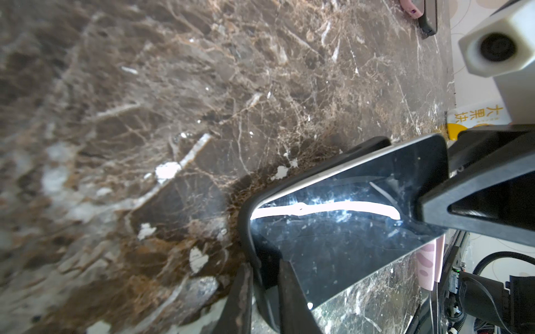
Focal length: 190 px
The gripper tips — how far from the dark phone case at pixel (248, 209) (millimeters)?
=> about 33 millimeters
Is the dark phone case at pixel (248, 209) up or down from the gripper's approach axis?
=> up
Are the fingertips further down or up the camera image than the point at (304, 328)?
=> up
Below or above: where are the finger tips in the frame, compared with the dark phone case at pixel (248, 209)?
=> below
